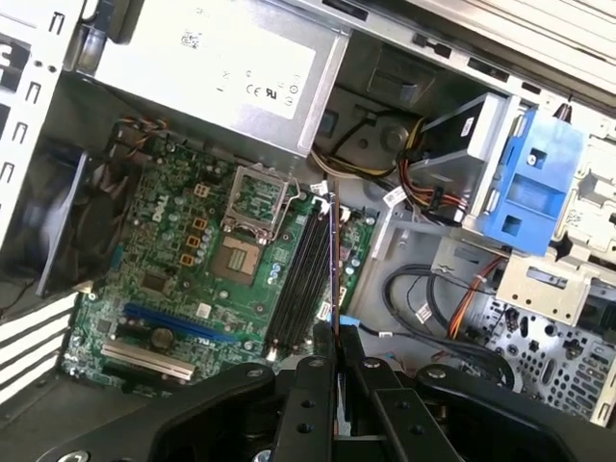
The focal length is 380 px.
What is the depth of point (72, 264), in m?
0.249
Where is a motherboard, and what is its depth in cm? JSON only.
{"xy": [215, 286], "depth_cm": 37.2}
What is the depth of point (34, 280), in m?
0.228
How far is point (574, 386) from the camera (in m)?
0.282
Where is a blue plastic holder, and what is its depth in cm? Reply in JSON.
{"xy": [542, 156], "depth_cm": 23.2}
